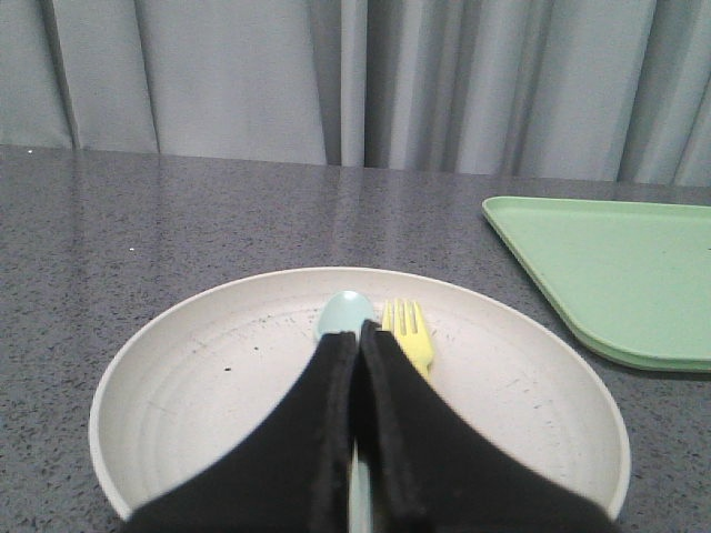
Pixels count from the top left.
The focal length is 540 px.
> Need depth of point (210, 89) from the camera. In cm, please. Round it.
61 cm
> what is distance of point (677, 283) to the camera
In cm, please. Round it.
38 cm
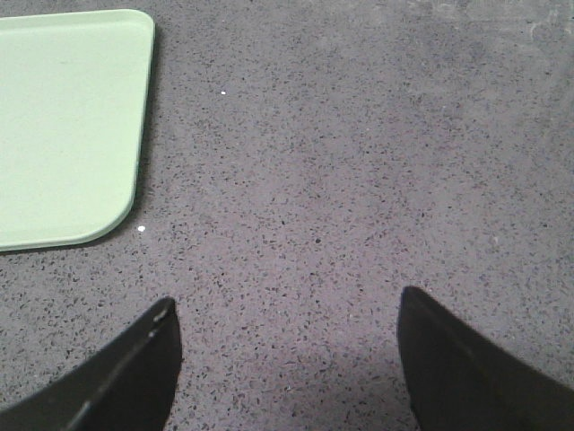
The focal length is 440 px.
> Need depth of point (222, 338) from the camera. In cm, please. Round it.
25 cm
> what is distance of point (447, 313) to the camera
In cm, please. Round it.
10 cm
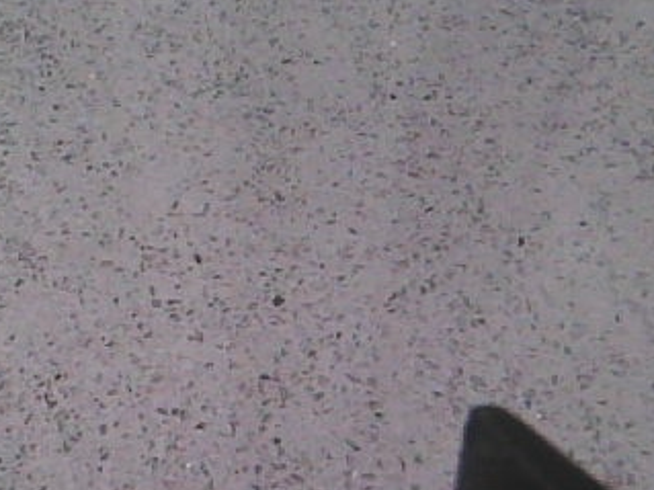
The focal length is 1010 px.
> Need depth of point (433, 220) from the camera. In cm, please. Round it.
31 cm
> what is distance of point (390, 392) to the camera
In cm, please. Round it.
27 cm
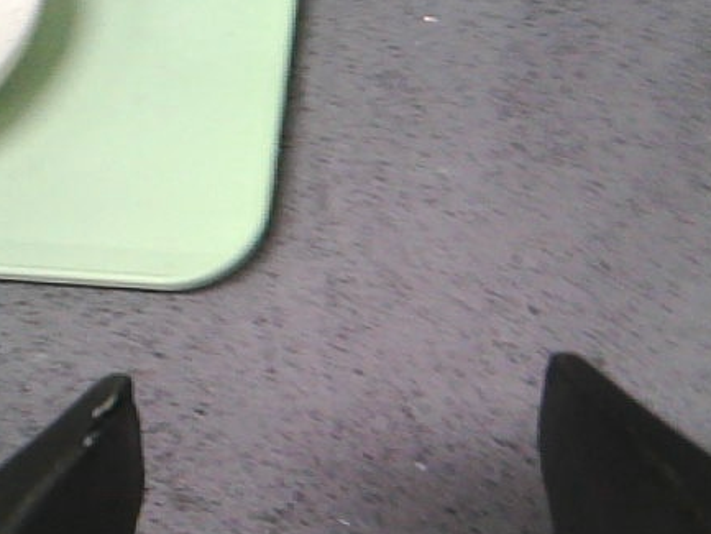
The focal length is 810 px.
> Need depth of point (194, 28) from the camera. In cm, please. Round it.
35 cm
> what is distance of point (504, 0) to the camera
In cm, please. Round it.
36 cm
